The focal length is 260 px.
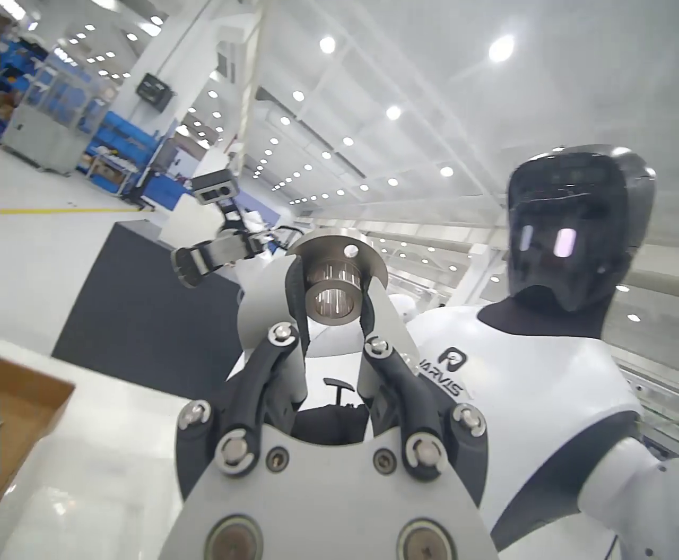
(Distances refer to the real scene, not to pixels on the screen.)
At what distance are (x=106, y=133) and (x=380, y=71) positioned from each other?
520.6cm

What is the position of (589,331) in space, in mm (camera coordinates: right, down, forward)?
(350, 64, 320)

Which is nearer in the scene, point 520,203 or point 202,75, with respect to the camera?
point 520,203

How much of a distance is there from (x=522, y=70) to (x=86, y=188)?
7424mm

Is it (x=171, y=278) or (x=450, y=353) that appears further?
(x=171, y=278)

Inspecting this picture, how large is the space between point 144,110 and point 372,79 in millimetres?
4330

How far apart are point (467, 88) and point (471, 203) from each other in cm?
275.0

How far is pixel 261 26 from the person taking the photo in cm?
452.9

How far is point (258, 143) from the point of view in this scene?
7.330 m

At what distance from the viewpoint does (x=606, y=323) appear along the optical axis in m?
0.321

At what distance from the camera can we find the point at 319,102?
5.720 metres

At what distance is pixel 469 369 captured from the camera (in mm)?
297

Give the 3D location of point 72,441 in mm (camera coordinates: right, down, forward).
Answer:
(-462, 282, 409)

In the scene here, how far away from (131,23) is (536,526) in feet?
26.308

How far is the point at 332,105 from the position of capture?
18.294 ft

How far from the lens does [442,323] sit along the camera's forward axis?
0.394 meters

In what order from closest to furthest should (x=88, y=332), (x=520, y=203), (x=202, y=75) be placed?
(x=520, y=203) < (x=88, y=332) < (x=202, y=75)

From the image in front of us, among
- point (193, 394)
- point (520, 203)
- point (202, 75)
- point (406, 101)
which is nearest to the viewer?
point (520, 203)

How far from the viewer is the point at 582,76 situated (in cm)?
268.4

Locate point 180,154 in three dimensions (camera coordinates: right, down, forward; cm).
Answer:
(-390.8, -337.2, 640.4)

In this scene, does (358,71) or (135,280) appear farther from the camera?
(358,71)

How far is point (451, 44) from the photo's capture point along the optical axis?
3.283m

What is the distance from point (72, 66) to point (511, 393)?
667.2cm
